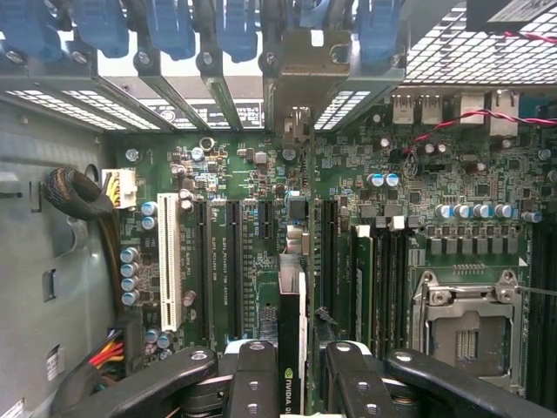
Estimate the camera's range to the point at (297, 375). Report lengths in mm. 125 mm
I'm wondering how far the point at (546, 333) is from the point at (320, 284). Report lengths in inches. 6.4 in
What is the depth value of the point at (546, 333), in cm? 23.3 cm
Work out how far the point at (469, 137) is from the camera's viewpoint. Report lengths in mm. 222 mm
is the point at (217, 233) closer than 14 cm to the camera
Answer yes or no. No
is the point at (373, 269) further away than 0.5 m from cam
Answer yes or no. No
